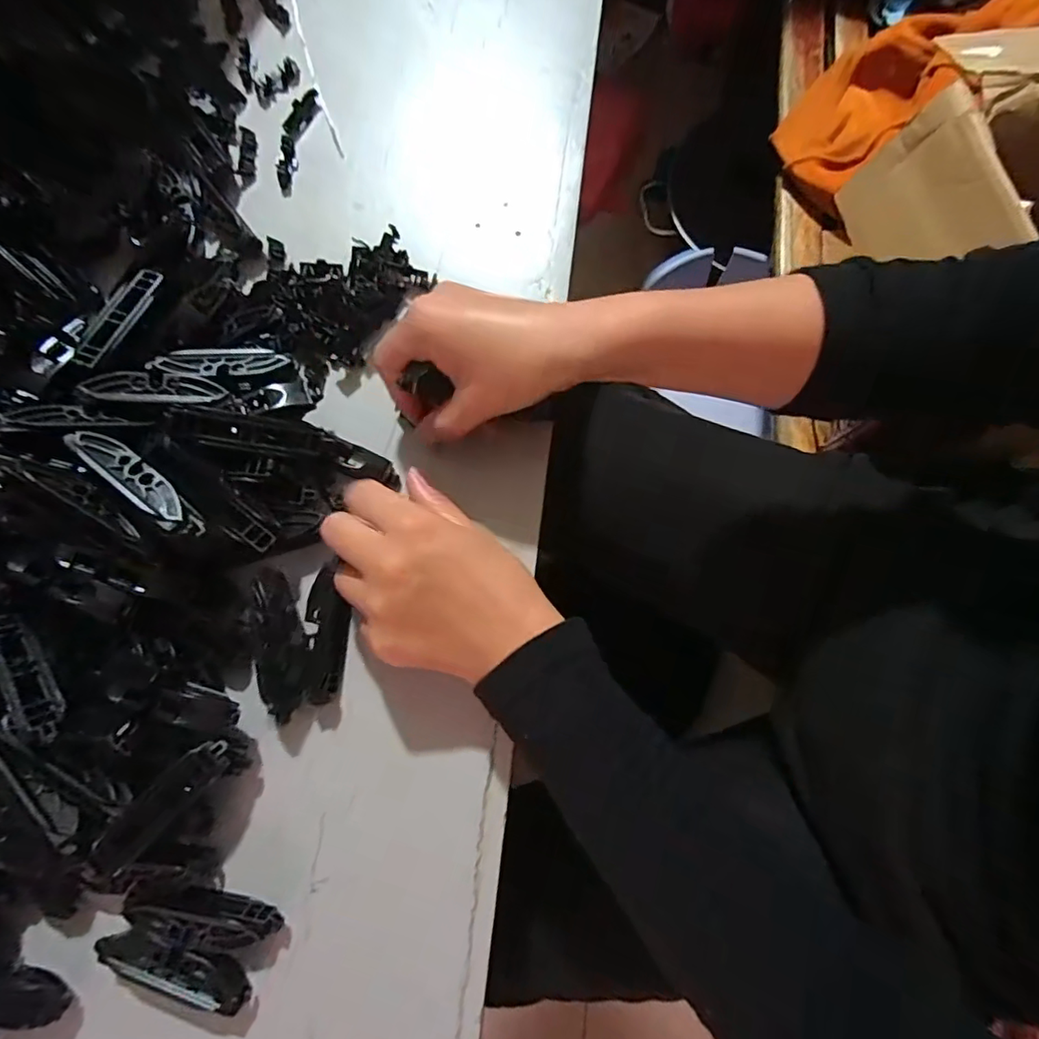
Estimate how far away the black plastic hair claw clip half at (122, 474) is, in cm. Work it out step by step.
Edge pixels: (75, 432), (183, 521)
True span ≈ 6.7 cm
Span in the image = √((183 − 75)² + (521 − 432)²) = 140 px
Focal length ≈ 550 px
Depth = focal length × true span / span in the image = 550 × 6.7 / 140 = 26.3 cm
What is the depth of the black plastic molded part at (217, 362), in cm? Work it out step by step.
Edge pixels: (145, 364), (290, 362)
True span ≈ 8.5 cm
Span in the image = √((290 − 145)² + (364 − 362)²) = 145 px
Depth = focal length × true span / span in the image = 550 × 8.5 / 145 = 32.2 cm
